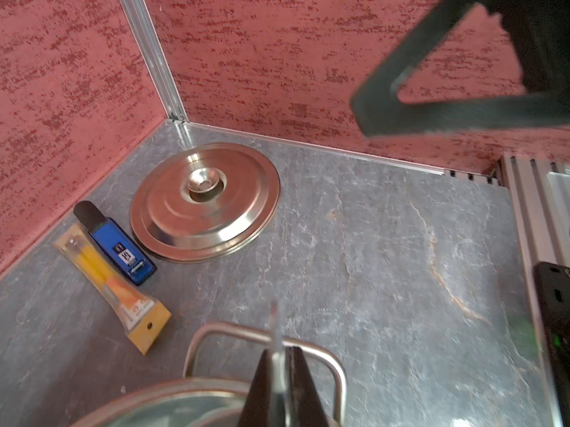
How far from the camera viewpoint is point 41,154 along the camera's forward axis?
0.44 meters

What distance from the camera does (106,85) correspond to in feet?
1.70

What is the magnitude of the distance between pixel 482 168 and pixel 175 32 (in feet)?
2.19

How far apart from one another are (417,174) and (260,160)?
11.37 inches

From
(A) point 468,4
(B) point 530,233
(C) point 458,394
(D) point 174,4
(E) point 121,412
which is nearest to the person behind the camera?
(A) point 468,4

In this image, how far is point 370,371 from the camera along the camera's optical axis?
0.983 feet

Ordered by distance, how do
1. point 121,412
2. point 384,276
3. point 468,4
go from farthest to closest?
point 384,276 > point 121,412 > point 468,4

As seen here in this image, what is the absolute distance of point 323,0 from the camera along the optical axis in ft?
1.37

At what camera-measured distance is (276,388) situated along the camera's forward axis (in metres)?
0.07

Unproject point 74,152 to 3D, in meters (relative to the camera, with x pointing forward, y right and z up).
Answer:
(0.490, -0.393, 0.107)

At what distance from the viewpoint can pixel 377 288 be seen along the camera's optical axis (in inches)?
14.04

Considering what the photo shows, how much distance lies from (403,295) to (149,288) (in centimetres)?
34.7

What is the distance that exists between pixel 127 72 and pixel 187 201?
32.7cm

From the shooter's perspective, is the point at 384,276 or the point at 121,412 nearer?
the point at 121,412

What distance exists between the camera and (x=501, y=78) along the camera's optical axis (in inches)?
16.11

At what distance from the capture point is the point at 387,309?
1.113 ft

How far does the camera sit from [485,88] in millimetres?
426

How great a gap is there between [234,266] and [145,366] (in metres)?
0.15

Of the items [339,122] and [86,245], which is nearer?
[86,245]

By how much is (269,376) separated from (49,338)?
415 mm

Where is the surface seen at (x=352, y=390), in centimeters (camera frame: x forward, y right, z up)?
(29.1, 7.2, -17.9)

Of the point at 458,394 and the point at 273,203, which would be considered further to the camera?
the point at 273,203

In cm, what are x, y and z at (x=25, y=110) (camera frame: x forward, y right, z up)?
(40.8, -40.6, 15.1)
